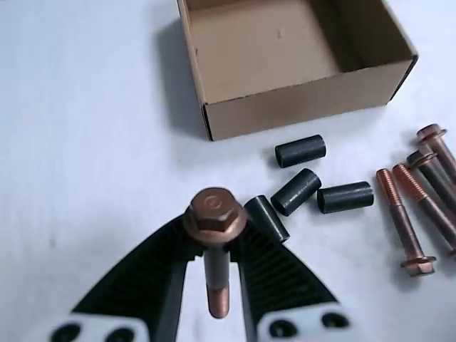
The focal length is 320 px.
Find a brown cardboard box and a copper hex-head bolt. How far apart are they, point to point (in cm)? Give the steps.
Brown cardboard box: at (300, 96), depth ≈ 23.1 cm
Copper hex-head bolt: at (215, 212), depth ≈ 10.5 cm
Offset in the image plane ≈ 8.7 cm
Depth offset = 23.1 - 10.5 = 12.6 cm
Distance = sqrt(offset in the image plane^2 + depth offset^2) = sqrt(8.7^2 + 12.6^2) = 15.3 cm
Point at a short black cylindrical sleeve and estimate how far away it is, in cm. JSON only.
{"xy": [266, 218], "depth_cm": 21.6}
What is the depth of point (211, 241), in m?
0.108
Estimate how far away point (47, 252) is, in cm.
23.2
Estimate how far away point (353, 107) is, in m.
0.259
